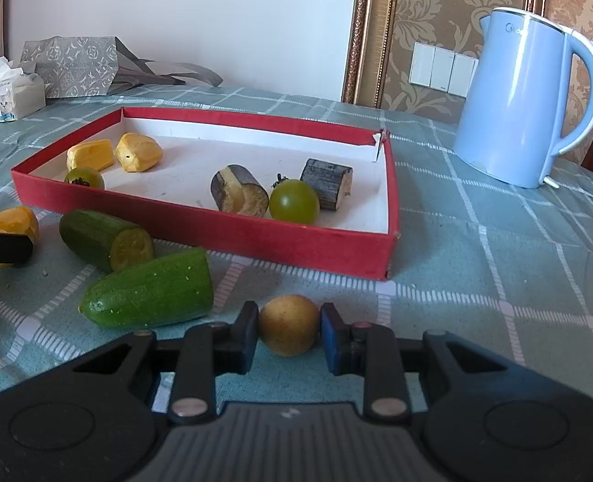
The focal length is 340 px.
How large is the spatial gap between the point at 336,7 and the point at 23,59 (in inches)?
28.66

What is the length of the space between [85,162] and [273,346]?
259 mm

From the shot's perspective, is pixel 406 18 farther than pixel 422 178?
Yes

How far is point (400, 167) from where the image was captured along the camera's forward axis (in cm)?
37.0

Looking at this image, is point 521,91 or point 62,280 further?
point 521,91

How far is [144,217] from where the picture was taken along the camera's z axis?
0.207m

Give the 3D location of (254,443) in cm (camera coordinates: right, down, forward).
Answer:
(-0.7, 3.3, 4.8)

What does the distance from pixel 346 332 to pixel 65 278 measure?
178mm

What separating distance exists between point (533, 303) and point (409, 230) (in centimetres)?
11.6

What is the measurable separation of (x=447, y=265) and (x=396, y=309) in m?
0.068

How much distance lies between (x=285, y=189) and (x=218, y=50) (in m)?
0.706

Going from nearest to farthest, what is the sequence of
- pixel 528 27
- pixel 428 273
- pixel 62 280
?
pixel 62 280 → pixel 428 273 → pixel 528 27

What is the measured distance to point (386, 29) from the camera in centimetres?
57.2

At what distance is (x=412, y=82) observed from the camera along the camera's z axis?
629mm

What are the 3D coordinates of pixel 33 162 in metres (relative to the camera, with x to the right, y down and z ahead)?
(-0.248, -0.072, 0.242)

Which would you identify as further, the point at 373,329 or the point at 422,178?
the point at 422,178

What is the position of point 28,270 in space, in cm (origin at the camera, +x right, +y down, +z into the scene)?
(-17.9, 2.2, 17.6)

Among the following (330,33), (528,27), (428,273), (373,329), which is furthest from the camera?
(330,33)

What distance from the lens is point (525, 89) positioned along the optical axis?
33.1 cm

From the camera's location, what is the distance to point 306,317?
0.132 m

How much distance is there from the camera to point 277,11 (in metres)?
0.668

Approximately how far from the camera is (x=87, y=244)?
17.5 centimetres

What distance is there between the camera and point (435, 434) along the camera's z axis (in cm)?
4.8
